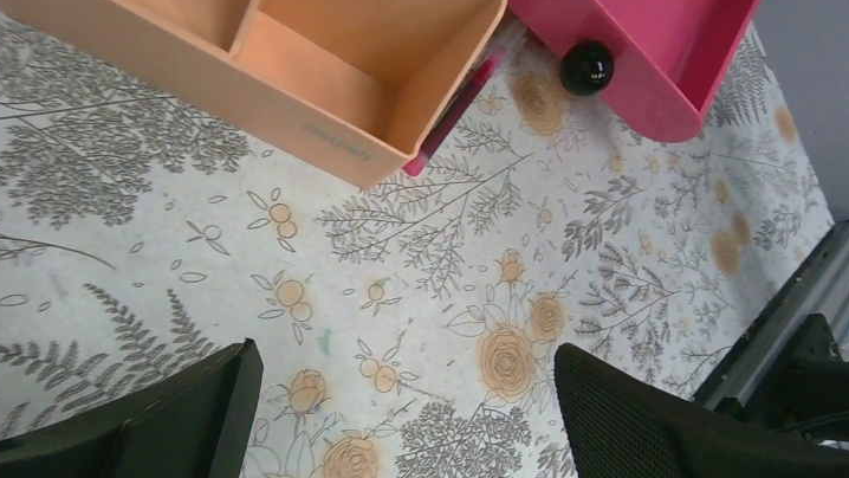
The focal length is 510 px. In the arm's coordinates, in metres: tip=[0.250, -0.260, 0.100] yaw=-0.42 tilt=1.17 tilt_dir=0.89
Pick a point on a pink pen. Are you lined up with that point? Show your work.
Pink pen: pixel (507, 39)
Where the gripper would land if lowered straight down: (302, 365)
Gap right in the picture ≈ 0.120 m
Gap up in the picture ≈ 0.207 m
Picture right, in the arm's axes = (cos(yaw), sin(yaw)) = (cos(-0.42), sin(-0.42)) = (0.913, -0.408)
Picture up, in the arm's axes = (-sin(yaw), cos(yaw)) = (0.408, 0.913)
Move = gap right × picture right + gap up × picture up = 0.120 × (0.913, -0.408) + 0.207 × (0.408, 0.913) = (0.194, 0.140) m
Goal = tip + move = (0.250, -0.260) + (0.194, 0.140) = (0.444, -0.120) m
Length of the move = √(0.194² + 0.140²) = 0.239 m
Lined up (within 0.02 m)? 0.239 ≥ 0.02, so no
